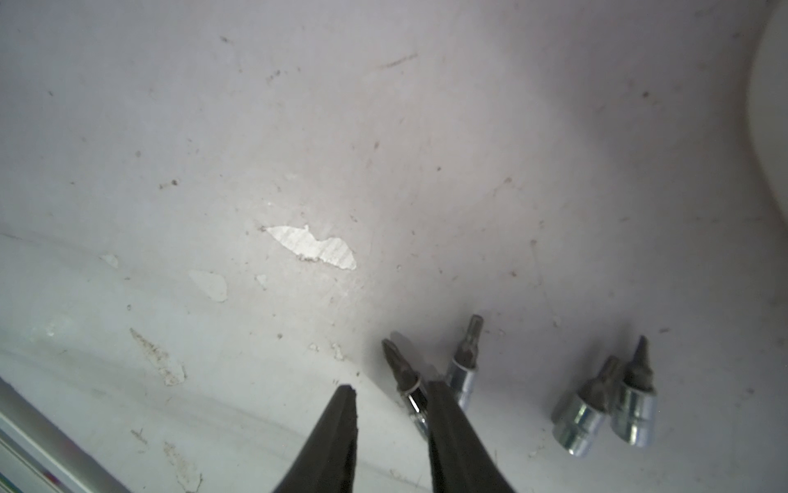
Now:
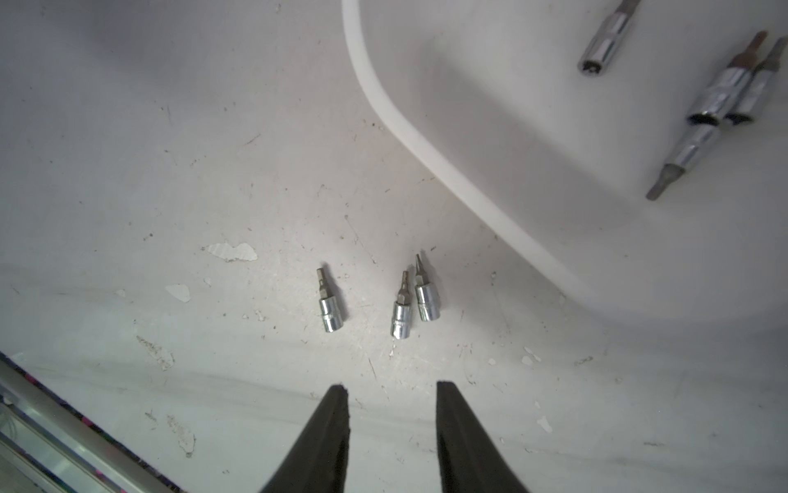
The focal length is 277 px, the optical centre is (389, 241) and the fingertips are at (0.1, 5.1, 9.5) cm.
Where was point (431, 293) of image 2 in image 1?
[650, 406]
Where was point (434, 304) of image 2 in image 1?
[649, 426]
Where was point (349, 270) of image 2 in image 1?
[508, 325]
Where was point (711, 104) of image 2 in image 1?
out of view
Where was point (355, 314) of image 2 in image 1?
[495, 390]
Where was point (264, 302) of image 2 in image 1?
[351, 335]
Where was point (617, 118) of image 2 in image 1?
out of view
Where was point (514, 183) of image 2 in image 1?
out of view
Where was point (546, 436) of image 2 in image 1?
out of view
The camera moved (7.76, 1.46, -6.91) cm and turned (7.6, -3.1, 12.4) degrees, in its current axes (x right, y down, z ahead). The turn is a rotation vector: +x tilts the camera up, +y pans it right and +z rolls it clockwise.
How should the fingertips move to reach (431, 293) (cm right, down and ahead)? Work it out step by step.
In image 1: (650, 406)
Lens distortion: small
With the camera's turn undone = (650, 406) rotated by (-7.6, 3.1, -12.4) degrees = (743, 399)
Parallax in x = 743 - 431 = 312 px
Pixels from centre = 743 - 389 = 354 px
Depth = (focal length × move right - pixels from centre × move ahead) / parallax = (277 × 7.76 - 354 × (-6.91)) / 312 = (2149.52 - (-2446.14)) / 312 = 4595.66 / 312 = 14.7 cm
Right of the camera ≈ 2.3 cm
Down from the camera ≈ 2.6 cm
Offset = (right, down, depth) - fingertips = (2.3, 2.6, 14.7) - (0.1, 5.1, 9.5) = (2.2, -2.5, 5.2) cm
Would closing now pinch that exact spot? no
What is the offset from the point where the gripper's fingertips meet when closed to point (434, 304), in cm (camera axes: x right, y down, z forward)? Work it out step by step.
In image 1: (649, 426)
Lens distortion: small
With the camera's turn undone = (649, 426) rotated by (-7.6, 3.1, -12.4) degrees = (750, 424)
Parallax in x = 750 - 434 = 316 px
Pixels from centre = 750 - 389 = 361 px
Depth = (focal length × move right - pixels from centre × move ahead) / parallax = (277 × 7.76 - 361 × (-6.91)) / 316 = (2149.52 - (-2494.51)) / 316 = 4644.03 / 316 = 14.7 cm
Right of the camera ≈ 2.4 cm
Down from the camera ≈ 3.1 cm
Offset = (right, down, depth) - fingertips = (2.4, 3.1, 14.7) - (0.1, 5.1, 9.5) = (2.3, -2.0, 5.2) cm
Would closing now pinch that exact spot? no
